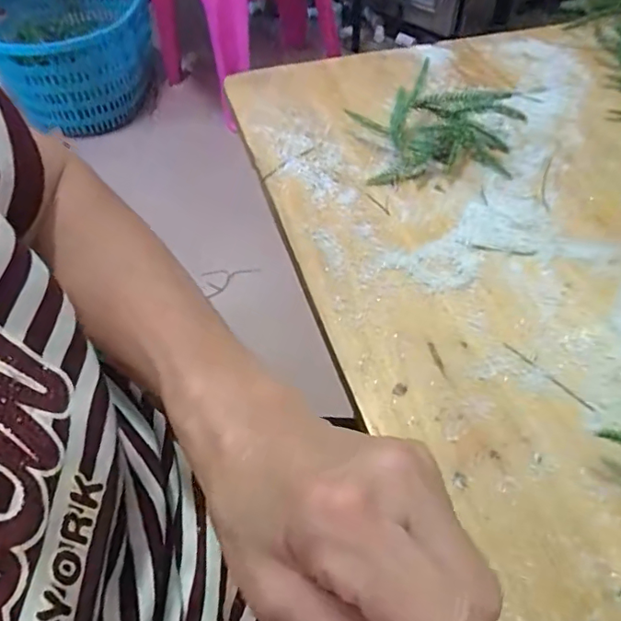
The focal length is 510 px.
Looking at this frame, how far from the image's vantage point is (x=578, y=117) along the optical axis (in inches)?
19.04

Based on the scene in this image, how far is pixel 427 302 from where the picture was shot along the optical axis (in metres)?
0.346

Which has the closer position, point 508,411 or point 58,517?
point 58,517

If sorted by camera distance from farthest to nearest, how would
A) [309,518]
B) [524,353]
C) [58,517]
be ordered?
[524,353], [58,517], [309,518]

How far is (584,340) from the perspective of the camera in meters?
0.320

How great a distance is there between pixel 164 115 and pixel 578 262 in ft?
6.048

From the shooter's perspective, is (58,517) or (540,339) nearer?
(58,517)

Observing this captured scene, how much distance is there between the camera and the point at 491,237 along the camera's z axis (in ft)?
1.244

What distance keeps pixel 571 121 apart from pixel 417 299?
278mm

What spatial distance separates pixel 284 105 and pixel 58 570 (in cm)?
42.3

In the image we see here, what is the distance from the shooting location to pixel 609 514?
0.829 feet

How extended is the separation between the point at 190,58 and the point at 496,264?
2.078 meters

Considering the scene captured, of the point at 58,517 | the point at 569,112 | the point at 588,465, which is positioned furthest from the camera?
the point at 569,112

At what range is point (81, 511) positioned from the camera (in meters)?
0.208

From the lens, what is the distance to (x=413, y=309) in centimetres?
34.2

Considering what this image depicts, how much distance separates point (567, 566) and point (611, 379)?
12.0cm

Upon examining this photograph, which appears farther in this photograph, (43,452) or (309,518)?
(43,452)

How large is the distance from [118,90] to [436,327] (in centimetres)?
184.8

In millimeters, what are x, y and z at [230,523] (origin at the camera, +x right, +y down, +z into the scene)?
(-26, 71, 169)

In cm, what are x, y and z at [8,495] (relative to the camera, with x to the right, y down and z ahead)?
(-10.6, 6.5, 18.3)

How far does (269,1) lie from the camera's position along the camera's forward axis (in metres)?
2.219

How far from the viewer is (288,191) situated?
423 mm

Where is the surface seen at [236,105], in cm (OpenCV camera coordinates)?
(-6.9, -19.5, 50.4)
